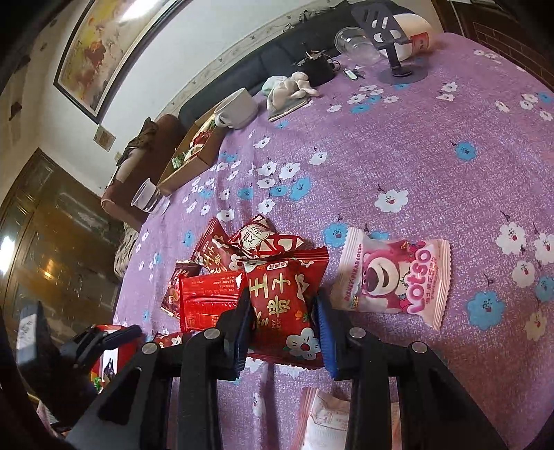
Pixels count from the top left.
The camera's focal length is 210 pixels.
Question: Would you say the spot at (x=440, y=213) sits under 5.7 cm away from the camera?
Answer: Nope.

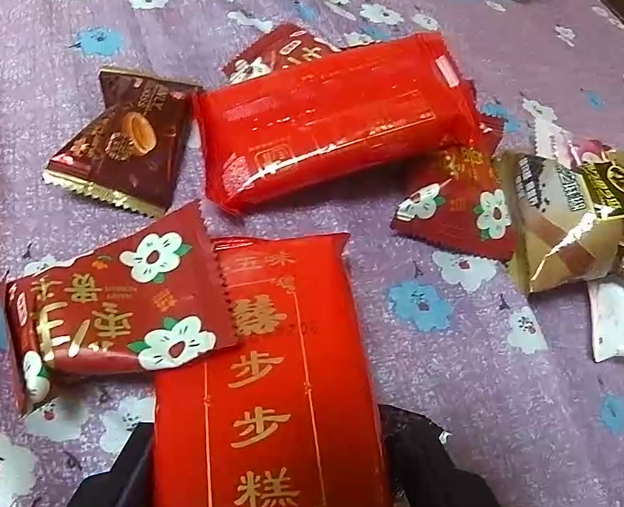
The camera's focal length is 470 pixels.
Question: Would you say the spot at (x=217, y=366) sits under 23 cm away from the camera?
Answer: Yep.

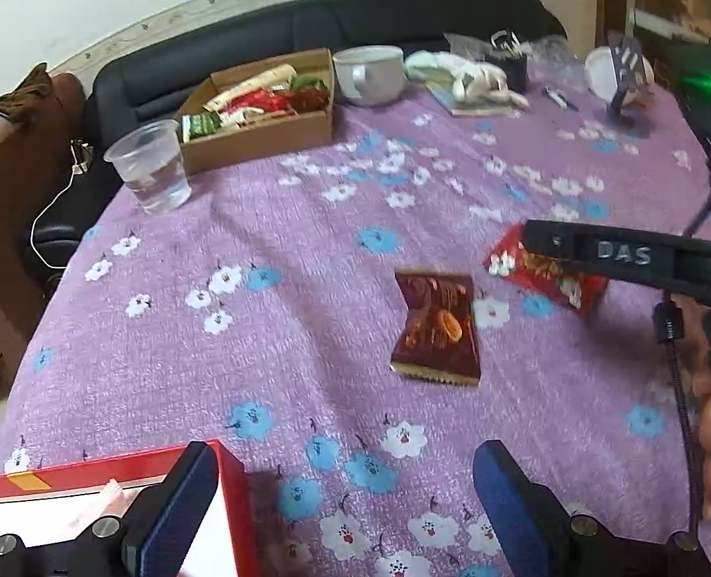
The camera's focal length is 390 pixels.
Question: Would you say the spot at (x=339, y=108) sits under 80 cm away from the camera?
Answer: Yep.

